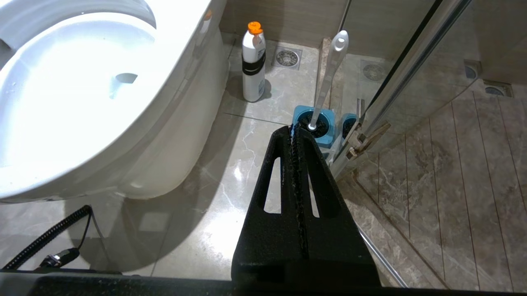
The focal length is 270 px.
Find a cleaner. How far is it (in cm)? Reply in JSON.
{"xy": [253, 61], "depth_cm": 69.9}
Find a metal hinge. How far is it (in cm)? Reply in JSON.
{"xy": [364, 139], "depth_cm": 44.4}
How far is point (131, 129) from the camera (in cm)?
36.6
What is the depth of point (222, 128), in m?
0.810
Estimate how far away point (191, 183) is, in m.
0.728
